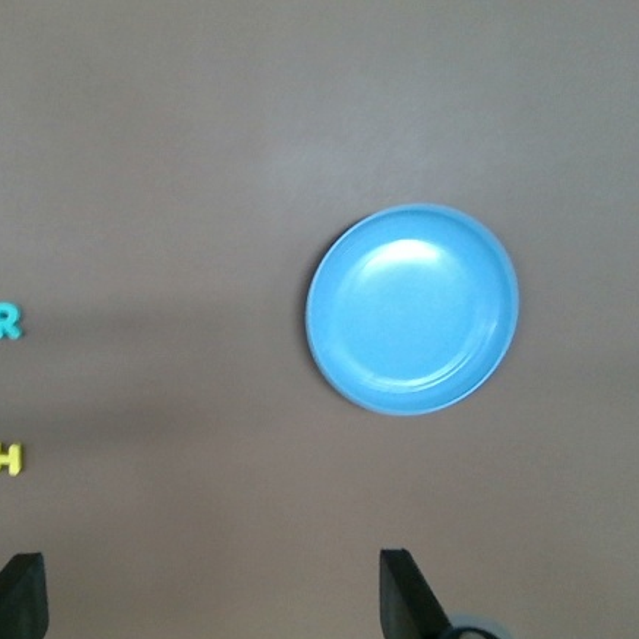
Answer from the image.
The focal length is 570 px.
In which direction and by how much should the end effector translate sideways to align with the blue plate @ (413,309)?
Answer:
right by 17.0 cm
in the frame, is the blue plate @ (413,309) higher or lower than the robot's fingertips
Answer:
higher
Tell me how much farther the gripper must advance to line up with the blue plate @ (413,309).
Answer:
~39.1 cm
